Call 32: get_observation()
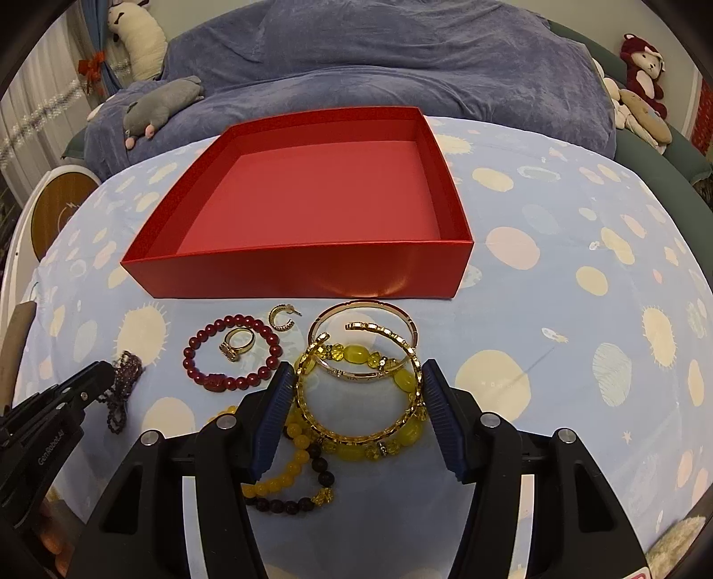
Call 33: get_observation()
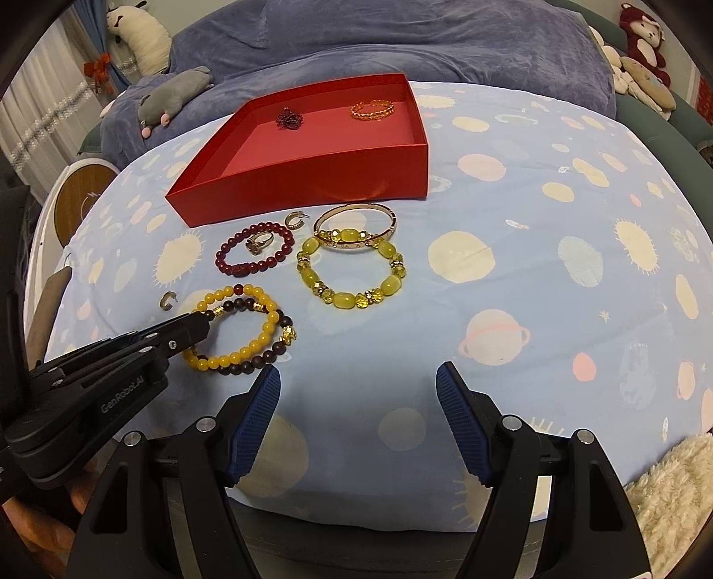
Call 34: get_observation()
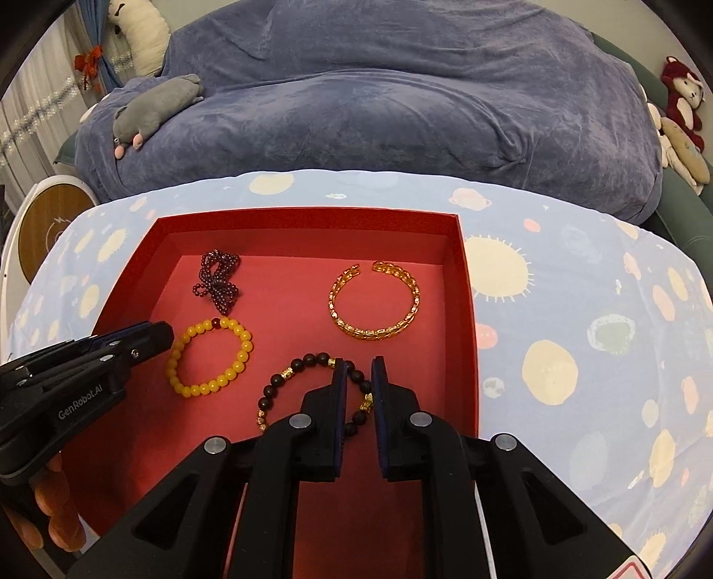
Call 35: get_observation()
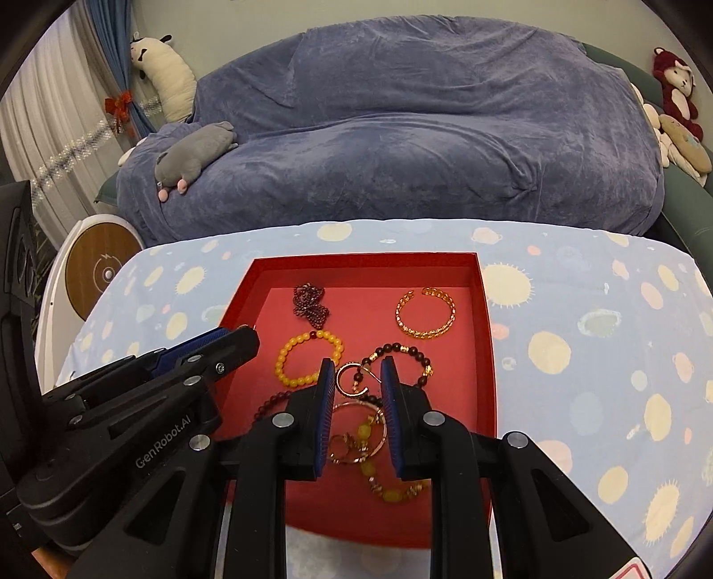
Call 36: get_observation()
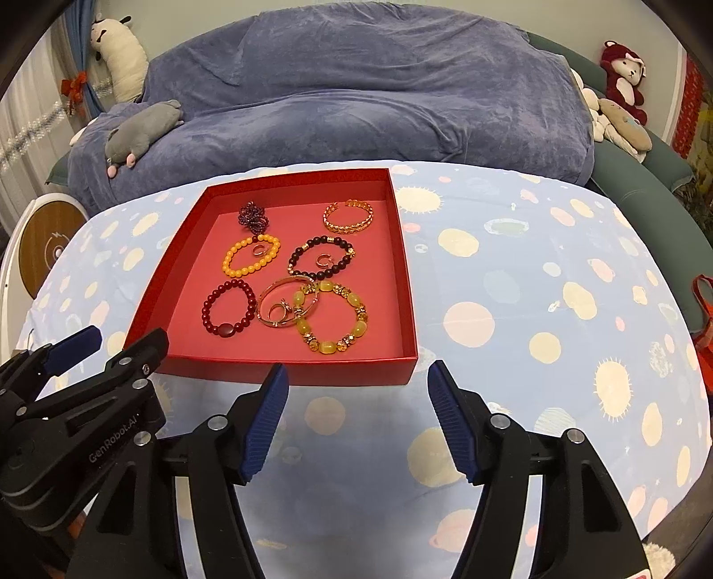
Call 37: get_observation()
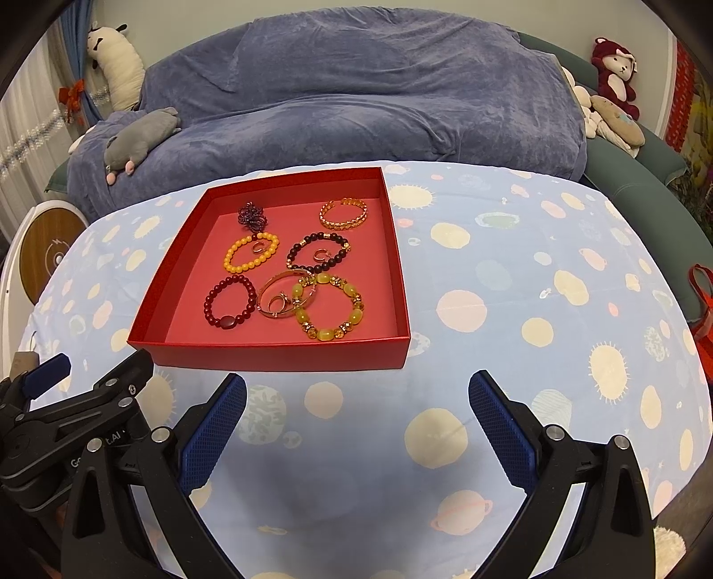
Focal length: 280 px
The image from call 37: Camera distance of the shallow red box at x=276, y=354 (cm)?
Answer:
roughly 18.4 cm
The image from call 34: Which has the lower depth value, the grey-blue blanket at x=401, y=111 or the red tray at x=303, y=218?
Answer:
the red tray
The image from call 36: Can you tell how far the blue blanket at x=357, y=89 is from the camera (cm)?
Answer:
roughly 88.2 cm
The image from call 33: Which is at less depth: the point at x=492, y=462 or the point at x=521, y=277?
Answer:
the point at x=492, y=462
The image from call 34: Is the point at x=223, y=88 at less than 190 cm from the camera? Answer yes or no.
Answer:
yes
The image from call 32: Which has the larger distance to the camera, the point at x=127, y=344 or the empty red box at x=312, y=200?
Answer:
the empty red box at x=312, y=200
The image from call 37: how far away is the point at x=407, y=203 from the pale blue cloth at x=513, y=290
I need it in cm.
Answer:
roughly 17.7 cm
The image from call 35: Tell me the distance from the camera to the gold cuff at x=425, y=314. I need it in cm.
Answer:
roughly 26.5 cm
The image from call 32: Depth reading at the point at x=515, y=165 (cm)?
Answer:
roughly 26.8 cm
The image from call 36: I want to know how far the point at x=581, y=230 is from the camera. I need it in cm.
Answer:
roughly 30.6 cm
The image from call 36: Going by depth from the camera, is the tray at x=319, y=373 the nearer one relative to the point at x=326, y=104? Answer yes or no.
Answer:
yes
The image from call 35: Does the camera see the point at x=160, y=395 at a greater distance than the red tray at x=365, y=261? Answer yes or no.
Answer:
no
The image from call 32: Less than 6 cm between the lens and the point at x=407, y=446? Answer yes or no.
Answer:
no
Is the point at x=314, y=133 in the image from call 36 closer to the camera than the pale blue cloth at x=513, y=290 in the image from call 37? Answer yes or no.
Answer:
no
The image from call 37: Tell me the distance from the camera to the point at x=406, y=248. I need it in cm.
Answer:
roughly 29.1 cm
